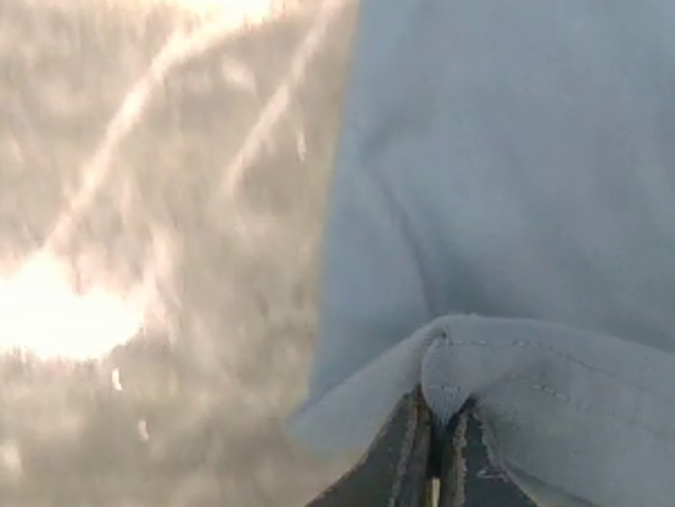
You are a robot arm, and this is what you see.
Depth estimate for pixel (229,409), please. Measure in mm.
251 millimeters

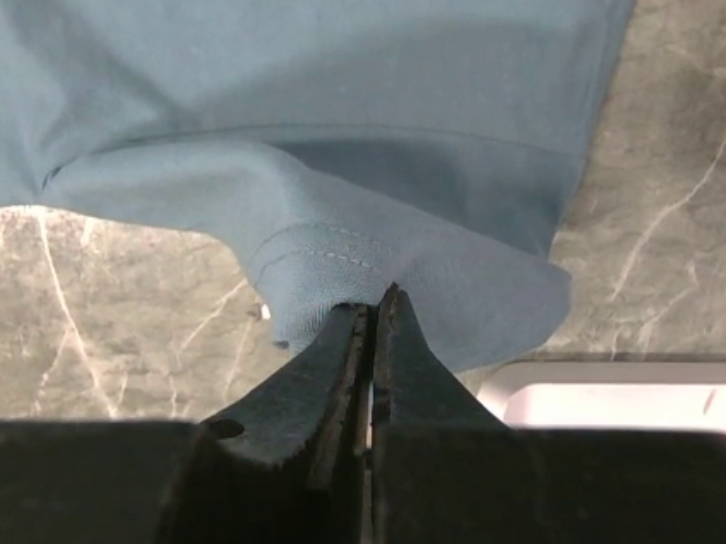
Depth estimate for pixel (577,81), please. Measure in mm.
253 millimeters

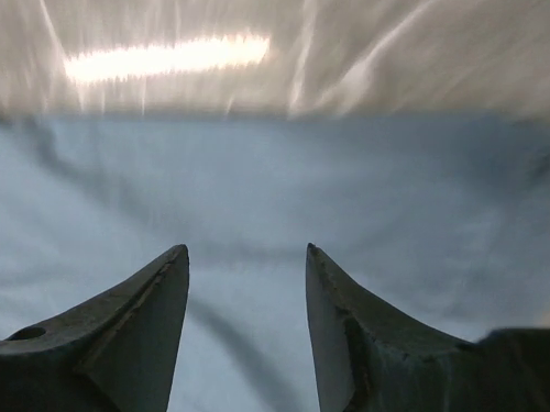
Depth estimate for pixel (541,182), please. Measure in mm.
202 millimeters

